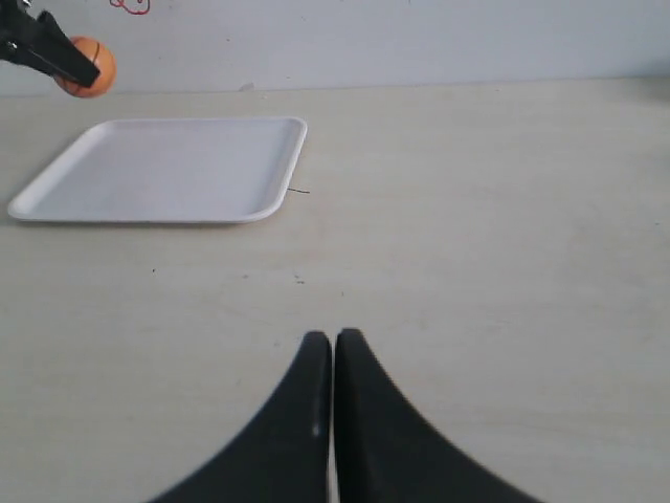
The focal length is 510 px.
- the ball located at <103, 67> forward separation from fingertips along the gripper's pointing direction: 37.1 centimetres
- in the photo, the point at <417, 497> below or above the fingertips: below
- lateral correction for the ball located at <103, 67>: 19.4 centimetres to the left
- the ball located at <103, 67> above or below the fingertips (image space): above
